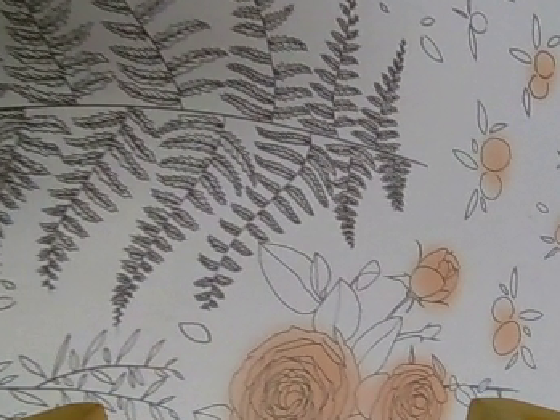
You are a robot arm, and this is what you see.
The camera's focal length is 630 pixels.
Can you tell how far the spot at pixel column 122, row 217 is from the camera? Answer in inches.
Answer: 5.8 in
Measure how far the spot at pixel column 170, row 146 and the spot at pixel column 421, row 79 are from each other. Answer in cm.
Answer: 7.9 cm
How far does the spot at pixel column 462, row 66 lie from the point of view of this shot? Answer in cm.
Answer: 19.2 cm
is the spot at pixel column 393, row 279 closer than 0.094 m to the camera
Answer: no
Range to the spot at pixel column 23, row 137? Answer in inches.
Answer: 5.4 in
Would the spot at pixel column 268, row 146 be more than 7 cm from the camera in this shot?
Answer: yes
